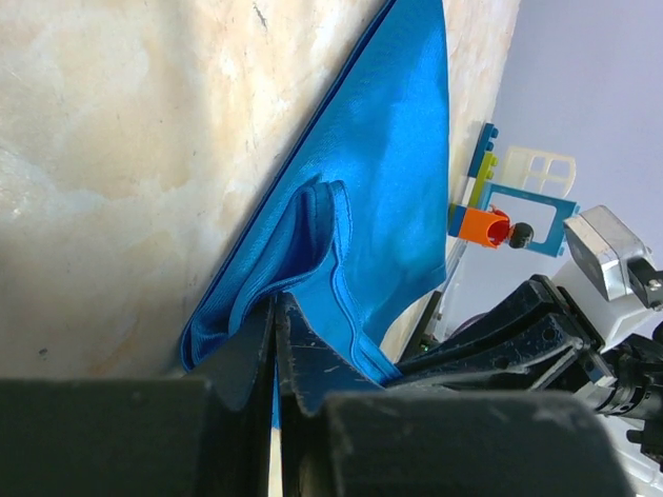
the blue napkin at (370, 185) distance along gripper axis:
70 millimetres
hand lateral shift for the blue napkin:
43 millimetres right
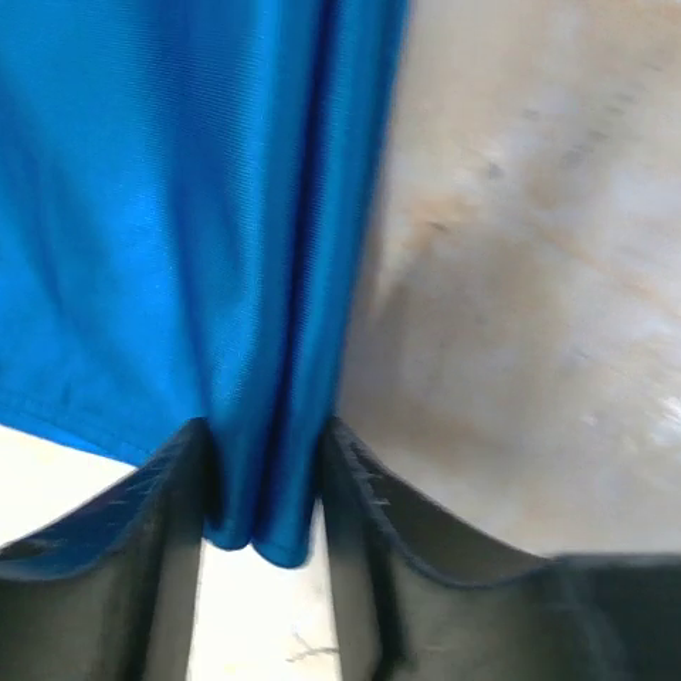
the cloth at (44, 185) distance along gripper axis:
62 millimetres
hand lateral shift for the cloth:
61 millimetres left
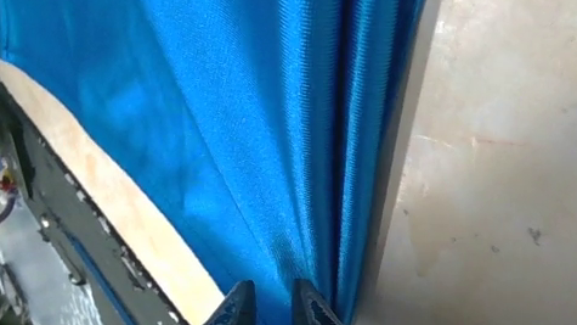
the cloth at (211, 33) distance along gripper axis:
43 millimetres
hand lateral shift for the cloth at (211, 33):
16 millimetres left
